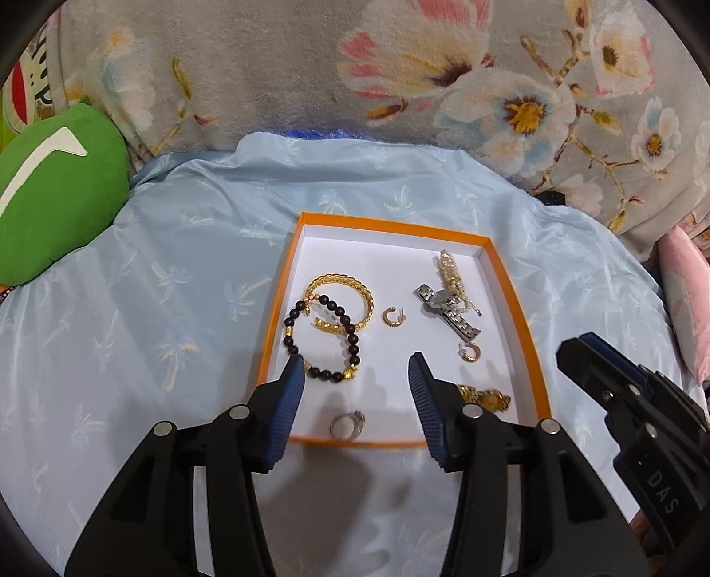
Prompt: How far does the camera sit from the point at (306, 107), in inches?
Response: 12 in

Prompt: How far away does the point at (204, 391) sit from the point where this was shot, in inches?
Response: 6 in

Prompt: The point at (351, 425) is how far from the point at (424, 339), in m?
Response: 0.09 m

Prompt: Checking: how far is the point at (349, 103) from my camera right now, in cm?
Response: 30 cm

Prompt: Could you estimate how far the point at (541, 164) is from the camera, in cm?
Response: 34 cm

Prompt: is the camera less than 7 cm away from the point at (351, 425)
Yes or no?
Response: No

